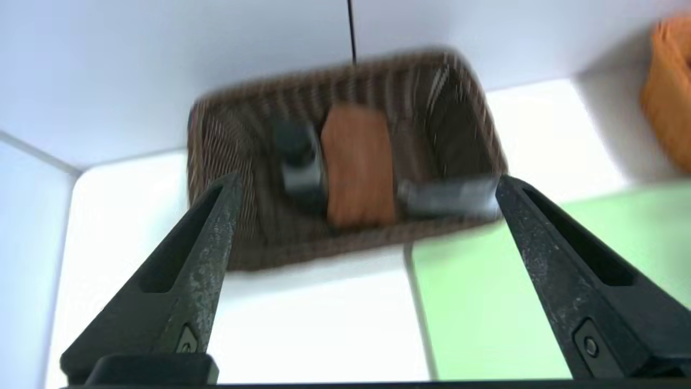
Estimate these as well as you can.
Question: Can you tell how much farther the camera is from point (434, 130) than from point (235, 193)? Answer in a sentence.
Answer: Depth-wise, point (434, 130) exceeds point (235, 193) by 31.8 centimetres.

